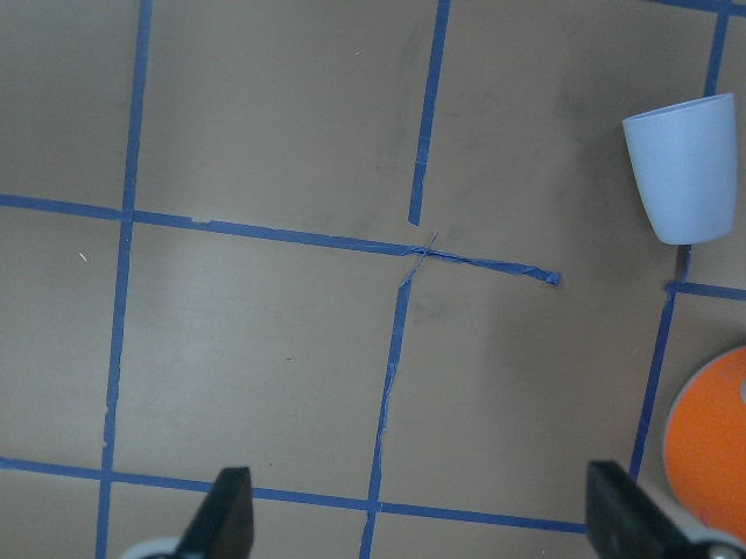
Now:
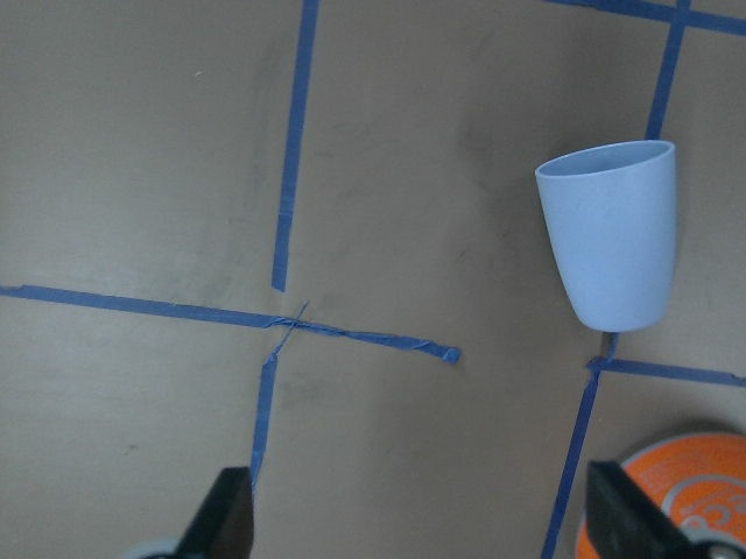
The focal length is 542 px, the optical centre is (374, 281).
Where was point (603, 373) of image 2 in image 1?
[678, 294]
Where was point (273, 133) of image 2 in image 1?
[414, 98]
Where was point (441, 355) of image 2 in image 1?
[544, 279]
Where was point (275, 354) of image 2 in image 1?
[409, 278]
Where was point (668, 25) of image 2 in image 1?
[716, 14]
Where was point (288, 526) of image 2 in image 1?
[414, 432]
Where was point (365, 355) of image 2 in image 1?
[482, 279]
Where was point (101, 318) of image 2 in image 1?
[272, 248]
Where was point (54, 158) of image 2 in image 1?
[244, 119]
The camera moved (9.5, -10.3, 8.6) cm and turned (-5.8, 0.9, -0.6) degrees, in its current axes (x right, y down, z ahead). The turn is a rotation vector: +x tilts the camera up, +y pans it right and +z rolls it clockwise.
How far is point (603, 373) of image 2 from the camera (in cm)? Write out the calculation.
In image 1: (678, 294)
Lens distortion: small
Corrected for the turn = (678, 294) rotated by (5.8, -0.9, 0.6) degrees = (668, 242)
Shift in y = 242 - 373 = -131 px
Pixels from centre = 242 - 281 = -39 px
Depth = (focal length * move down - pixels from centre * move ahead) / shift = (542 * (-10.3) - (-39) * 8.6) / (-131) = (-5582.6 - (-335.4)) / (-131) = -5247.2 / (-131) = 40.1 cm
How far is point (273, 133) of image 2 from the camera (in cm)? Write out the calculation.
In image 1: (414, 98)
Lens distortion: small
Corrected for the turn = (414, 98) rotated by (5.8, -0.9, 0.6) degrees = (409, 35)
Shift in x = 409 - 273 = 136 px
Pixels from centre = 409 - 374 = 35 px
Depth = (focal length * move right - pixels from centre * move ahead) / shift = (542 * 9.5 - 35 * 8.6) / 136 = (5149 - 301) / 136 = 4848 / 136 = 35.6 cm
